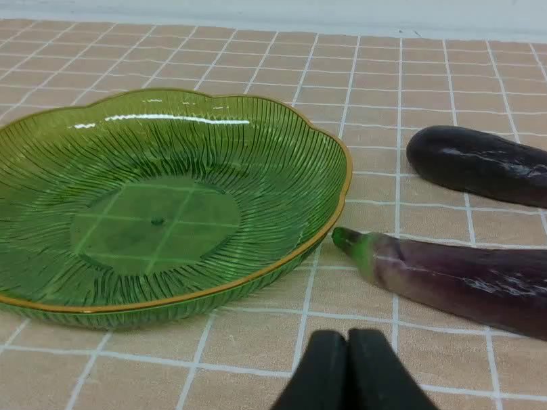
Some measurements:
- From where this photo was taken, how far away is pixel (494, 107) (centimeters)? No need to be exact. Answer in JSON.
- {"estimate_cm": 53}
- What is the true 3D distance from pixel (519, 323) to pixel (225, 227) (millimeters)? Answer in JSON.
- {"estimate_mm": 189}
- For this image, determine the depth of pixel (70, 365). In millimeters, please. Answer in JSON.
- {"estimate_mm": 307}
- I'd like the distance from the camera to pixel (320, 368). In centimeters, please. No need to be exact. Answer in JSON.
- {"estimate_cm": 10}
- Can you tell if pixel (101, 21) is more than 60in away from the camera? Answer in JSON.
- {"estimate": false}
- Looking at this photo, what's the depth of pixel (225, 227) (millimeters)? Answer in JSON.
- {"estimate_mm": 398}
